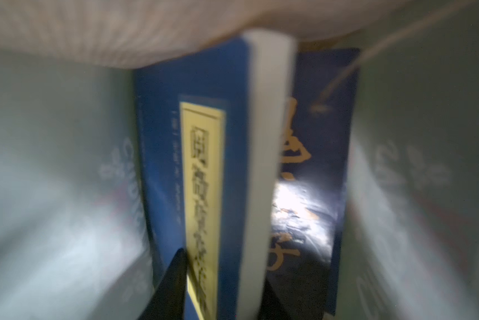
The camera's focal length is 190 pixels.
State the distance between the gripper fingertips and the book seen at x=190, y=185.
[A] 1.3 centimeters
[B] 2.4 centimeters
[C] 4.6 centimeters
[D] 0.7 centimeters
C
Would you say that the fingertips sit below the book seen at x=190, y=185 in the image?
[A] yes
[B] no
A
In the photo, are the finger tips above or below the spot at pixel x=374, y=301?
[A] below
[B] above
B
